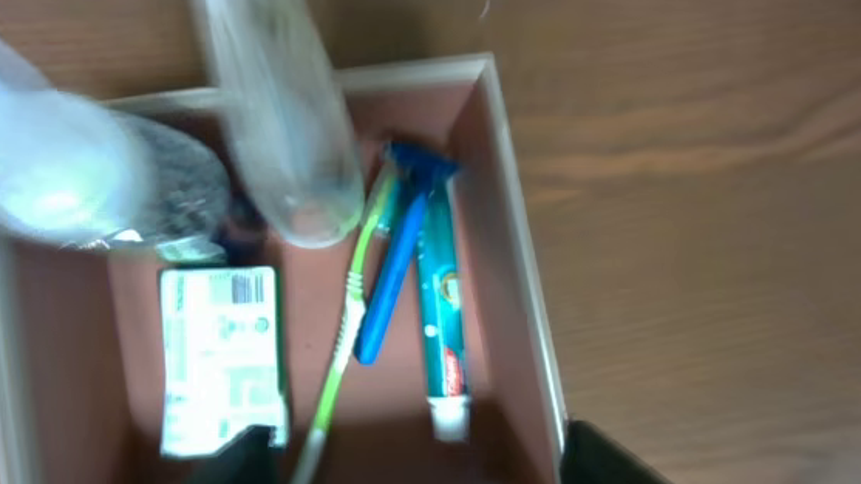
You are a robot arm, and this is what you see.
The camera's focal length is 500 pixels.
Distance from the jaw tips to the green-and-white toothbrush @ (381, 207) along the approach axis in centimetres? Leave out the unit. 18
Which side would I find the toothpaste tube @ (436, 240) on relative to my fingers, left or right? right
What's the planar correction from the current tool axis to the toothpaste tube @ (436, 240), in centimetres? right: 2, then down: 3
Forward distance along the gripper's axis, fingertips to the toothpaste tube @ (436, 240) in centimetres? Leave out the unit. 17
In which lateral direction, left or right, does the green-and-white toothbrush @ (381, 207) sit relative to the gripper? left
